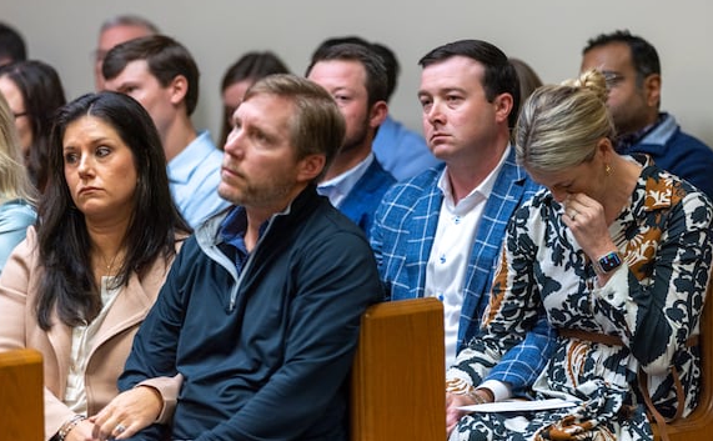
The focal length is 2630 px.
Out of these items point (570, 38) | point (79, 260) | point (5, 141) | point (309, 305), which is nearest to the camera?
point (309, 305)

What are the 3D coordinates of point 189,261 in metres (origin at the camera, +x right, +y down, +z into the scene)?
(-0.35, 0.09, 5.50)

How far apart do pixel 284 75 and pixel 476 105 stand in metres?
1.08

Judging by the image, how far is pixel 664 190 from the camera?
541 cm

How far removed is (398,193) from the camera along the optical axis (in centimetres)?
676

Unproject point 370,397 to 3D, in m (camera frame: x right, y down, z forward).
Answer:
(0.03, 0.34, 5.05)

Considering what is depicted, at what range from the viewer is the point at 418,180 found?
6.80m

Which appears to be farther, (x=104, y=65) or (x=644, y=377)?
(x=104, y=65)

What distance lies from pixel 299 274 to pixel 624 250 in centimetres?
73

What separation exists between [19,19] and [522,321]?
25.1 feet

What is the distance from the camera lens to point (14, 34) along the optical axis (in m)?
11.9

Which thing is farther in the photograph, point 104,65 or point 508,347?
point 104,65

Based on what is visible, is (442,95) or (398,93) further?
(398,93)

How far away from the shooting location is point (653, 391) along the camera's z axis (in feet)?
18.0

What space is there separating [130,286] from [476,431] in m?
1.04

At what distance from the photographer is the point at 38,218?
6200 mm

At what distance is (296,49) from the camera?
10.8 metres

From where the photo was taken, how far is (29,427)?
15.5ft

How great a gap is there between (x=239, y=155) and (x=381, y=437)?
27.1 inches

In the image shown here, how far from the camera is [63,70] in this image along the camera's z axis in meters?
12.7

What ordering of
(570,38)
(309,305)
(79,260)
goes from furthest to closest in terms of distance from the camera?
(570,38)
(79,260)
(309,305)

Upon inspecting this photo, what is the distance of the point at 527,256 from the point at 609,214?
0.31 meters

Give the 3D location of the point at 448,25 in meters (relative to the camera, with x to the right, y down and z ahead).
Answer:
(0.34, -0.71, 9.54)
